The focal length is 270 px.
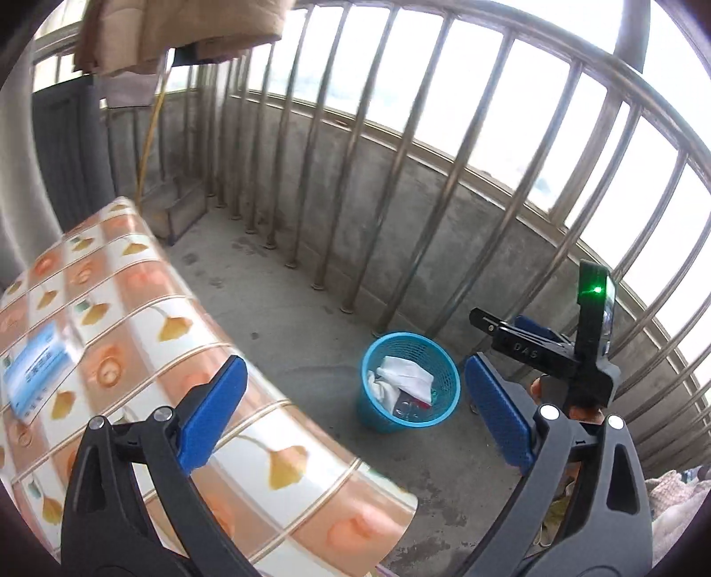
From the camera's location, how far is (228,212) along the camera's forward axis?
1.258 m

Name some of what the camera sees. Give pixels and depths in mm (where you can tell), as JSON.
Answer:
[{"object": "green light", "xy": [597, 290]}, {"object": "flower-patterned cover", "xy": [133, 311], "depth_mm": 247}, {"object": "blue mesh waste basket", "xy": [382, 423]}]

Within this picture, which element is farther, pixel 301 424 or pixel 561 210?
pixel 561 210

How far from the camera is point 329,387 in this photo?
758 mm

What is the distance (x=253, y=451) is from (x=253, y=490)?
0.037m

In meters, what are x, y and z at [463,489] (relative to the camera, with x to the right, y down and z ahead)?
(0.311, 0.602, 0.583)

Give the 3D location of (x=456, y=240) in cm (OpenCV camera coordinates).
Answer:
(28.9, -12.5, 74.9)

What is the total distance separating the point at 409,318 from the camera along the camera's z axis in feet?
3.250

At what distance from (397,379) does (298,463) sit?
0.439m

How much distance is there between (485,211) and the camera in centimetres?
65.4

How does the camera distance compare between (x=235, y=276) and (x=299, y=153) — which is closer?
(x=299, y=153)

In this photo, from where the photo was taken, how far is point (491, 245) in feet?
1.884

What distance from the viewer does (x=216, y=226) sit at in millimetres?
1157

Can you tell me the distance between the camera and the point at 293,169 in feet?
2.975

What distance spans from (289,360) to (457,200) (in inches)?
26.56

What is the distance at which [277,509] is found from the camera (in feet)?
0.508

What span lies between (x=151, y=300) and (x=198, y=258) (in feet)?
2.723

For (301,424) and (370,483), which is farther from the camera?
(301,424)
